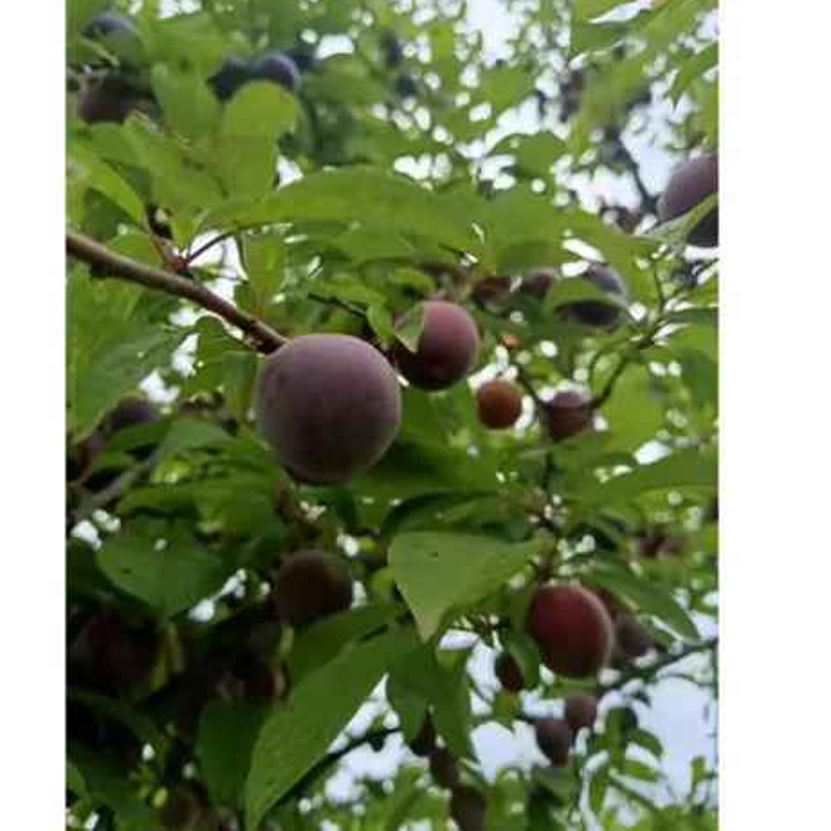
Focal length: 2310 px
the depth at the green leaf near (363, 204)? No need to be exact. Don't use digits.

sixty-six centimetres

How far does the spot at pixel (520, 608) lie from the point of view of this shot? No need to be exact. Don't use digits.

seventy-seven centimetres

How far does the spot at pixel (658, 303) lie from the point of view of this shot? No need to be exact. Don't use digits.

seventy-five centimetres

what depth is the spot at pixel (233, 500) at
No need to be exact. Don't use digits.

eighty centimetres

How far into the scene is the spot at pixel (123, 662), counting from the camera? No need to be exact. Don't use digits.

eighty centimetres

